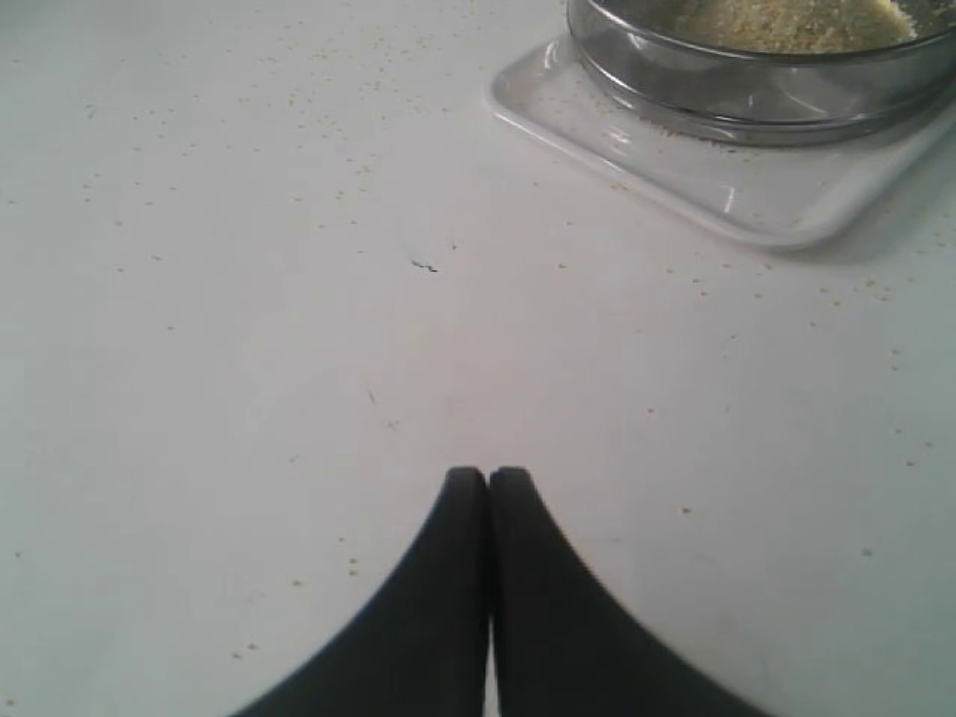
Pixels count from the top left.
Operator question: how far should I jog the arm left/right and up/down to center on the tray at pixel <746, 202>, in centimeters? No need to be exact. Just the number. Use signs: + is right and up.
[11, 1]
how should the end effector move to reach the sieve at pixel <746, 84>, relative to itself
Answer in centimeters. No need to be exact. Just the number. Count right and up and forward as positive.
[11, 6, 23]
Along the line the hand is pointing, how far ahead of the fingertips does the tray at pixel <746, 202> lie, in centimeters? No need to be exact. Just the number.
21
